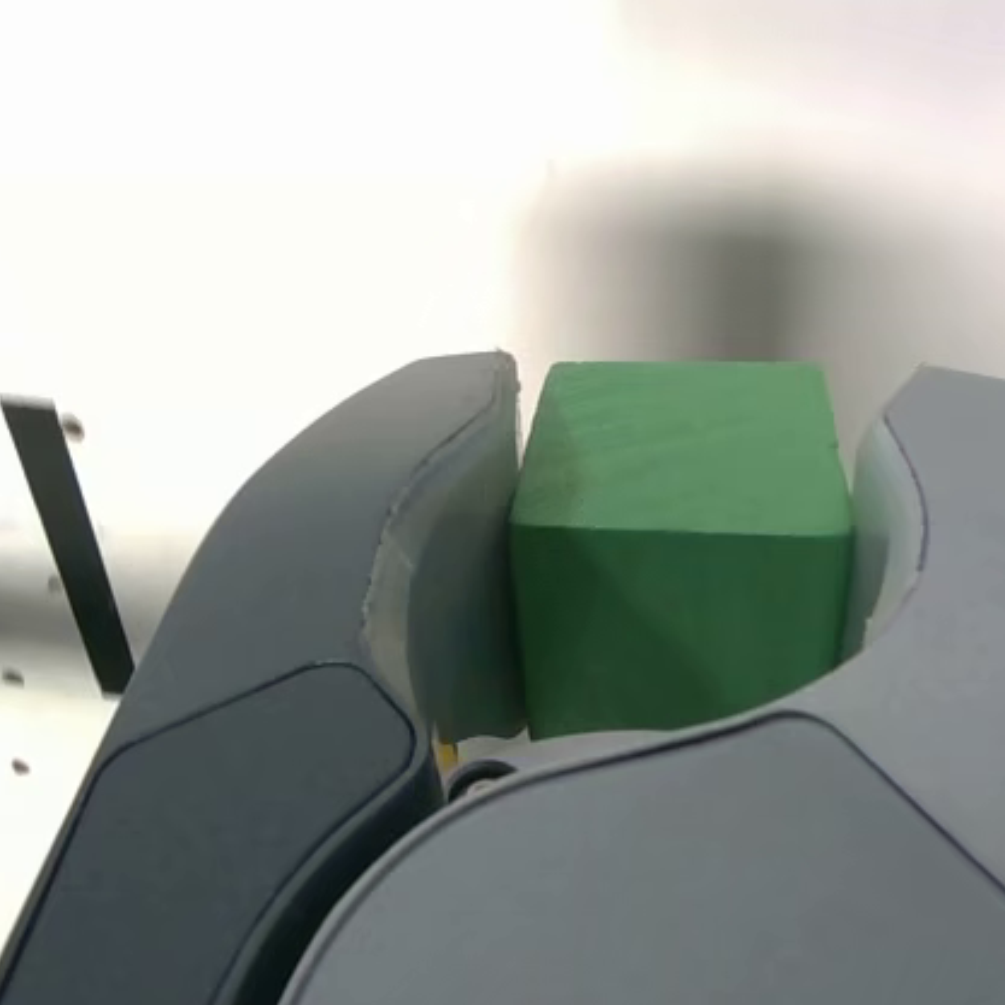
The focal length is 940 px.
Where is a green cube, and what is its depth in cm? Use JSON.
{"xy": [683, 509], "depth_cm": 10.2}
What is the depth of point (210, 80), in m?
0.242
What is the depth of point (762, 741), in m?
0.061
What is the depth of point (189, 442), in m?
0.313
